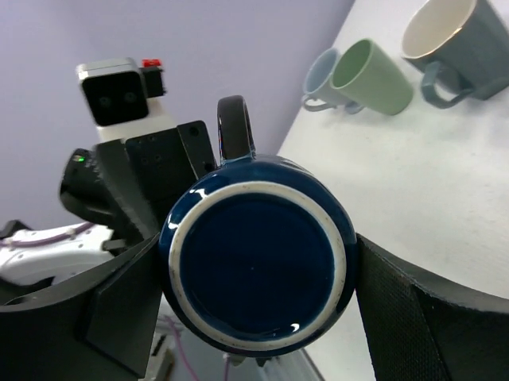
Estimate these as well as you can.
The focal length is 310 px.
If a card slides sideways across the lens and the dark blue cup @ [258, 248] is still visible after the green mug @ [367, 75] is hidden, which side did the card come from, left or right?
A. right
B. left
A

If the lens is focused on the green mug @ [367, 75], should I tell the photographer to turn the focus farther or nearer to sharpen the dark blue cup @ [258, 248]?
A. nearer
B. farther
A

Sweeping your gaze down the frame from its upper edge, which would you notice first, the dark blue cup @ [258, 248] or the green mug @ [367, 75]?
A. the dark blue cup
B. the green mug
B

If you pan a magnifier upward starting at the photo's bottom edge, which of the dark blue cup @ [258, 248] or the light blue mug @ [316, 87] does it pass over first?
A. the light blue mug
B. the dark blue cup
B

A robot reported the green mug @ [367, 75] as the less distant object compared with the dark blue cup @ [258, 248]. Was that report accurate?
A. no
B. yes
A

